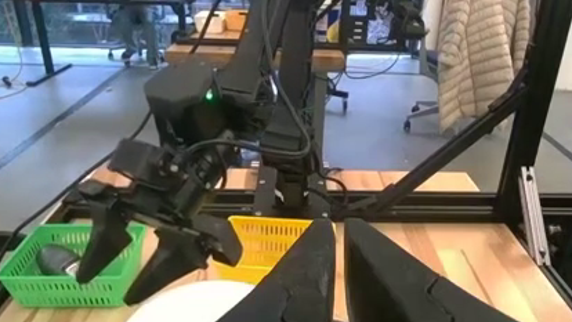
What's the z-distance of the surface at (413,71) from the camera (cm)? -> 474.4 cm
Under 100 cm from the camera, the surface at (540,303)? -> yep
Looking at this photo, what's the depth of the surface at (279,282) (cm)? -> 7.1 cm
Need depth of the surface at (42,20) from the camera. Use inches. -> 164.8 in
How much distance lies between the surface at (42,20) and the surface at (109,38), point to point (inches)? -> 23.3 in
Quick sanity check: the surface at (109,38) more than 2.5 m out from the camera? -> yep
